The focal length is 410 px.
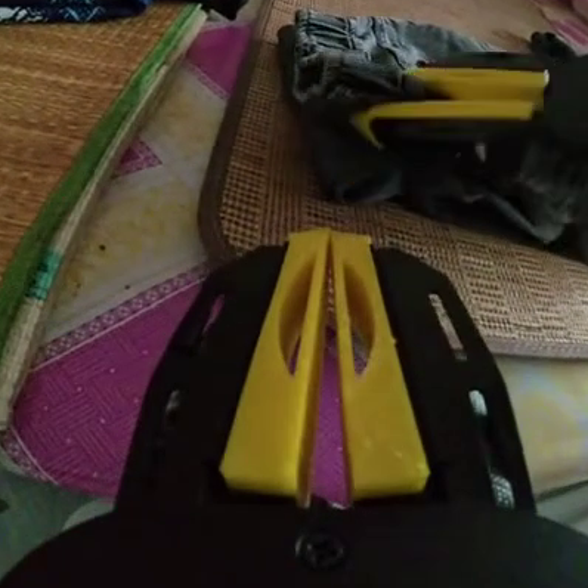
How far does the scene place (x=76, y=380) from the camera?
26.3cm

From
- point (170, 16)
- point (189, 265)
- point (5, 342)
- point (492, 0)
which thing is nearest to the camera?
point (5, 342)

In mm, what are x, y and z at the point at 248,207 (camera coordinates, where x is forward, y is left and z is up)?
(341, 38, 71)

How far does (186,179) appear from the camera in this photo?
372 millimetres

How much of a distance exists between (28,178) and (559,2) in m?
2.643

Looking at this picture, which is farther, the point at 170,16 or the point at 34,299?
the point at 170,16

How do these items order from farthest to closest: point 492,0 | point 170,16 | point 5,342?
point 492,0, point 170,16, point 5,342

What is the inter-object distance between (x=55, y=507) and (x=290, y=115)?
1.313 ft

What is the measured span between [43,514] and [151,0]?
54.1 centimetres

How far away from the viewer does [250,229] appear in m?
0.331

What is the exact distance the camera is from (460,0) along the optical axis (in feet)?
3.003

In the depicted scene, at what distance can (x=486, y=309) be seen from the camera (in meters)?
0.364

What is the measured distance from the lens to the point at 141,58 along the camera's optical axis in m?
0.407

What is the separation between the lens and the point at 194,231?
34.6 centimetres

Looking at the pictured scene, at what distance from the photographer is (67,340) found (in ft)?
0.900

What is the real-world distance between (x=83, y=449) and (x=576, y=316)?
18.52 inches

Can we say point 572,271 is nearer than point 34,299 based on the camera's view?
No

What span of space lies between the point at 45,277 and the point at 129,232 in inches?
3.27

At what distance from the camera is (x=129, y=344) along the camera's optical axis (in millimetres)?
285

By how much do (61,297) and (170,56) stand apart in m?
0.309

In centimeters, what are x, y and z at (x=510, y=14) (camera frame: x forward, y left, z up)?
(102.7, -69.2, 89.0)

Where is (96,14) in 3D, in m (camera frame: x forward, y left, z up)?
(0.411, 0.255, 0.330)

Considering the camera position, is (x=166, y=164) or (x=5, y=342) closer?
(x=5, y=342)
